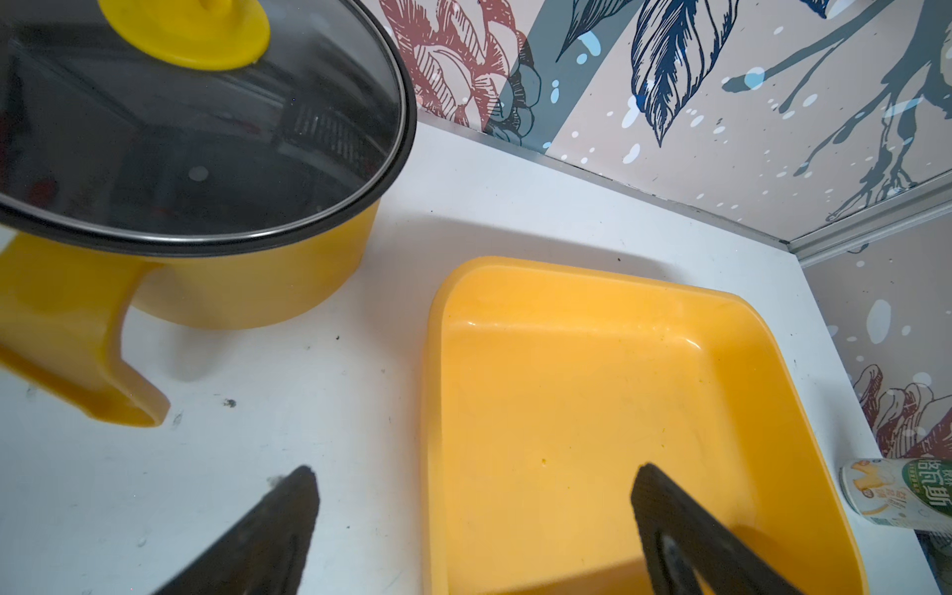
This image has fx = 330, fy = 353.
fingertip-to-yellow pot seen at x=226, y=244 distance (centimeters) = 11
